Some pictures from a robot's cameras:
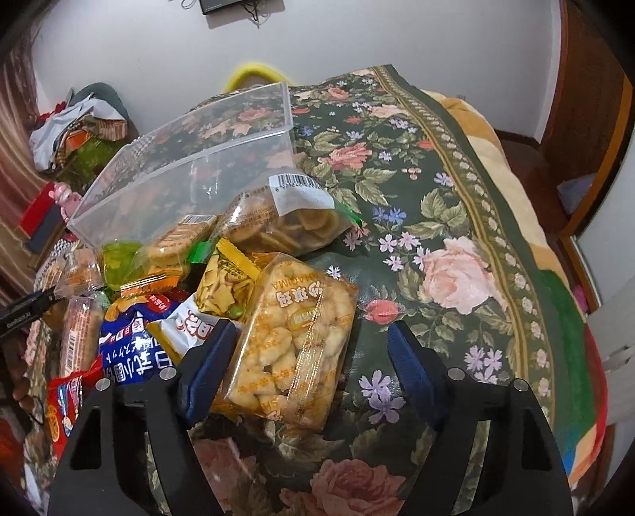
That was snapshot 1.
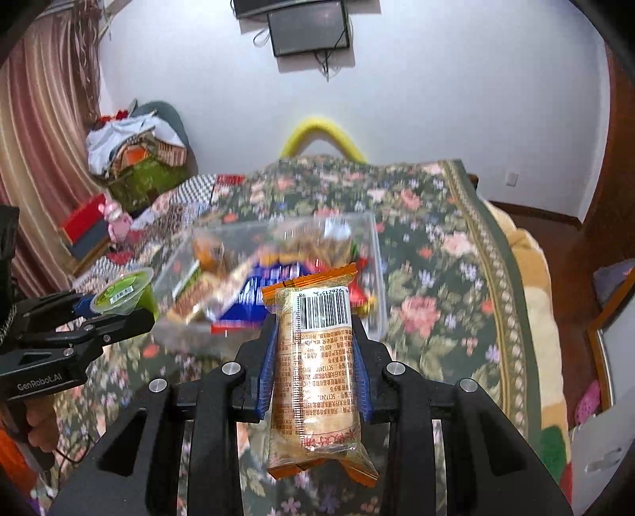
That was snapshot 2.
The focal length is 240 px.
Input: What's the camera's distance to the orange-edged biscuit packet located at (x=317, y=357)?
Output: 0.095 meters
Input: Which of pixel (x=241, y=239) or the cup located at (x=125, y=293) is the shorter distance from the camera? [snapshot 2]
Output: the cup located at (x=125, y=293)
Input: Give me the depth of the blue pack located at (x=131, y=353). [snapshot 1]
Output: 0.099 meters
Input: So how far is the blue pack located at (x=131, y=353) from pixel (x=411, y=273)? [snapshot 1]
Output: 0.169 meters
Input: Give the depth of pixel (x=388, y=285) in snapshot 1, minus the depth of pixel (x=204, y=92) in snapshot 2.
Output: -1.023 meters
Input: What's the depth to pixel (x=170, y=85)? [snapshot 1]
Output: 1.008 meters
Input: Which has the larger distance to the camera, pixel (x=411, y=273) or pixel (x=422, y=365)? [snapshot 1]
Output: pixel (x=411, y=273)
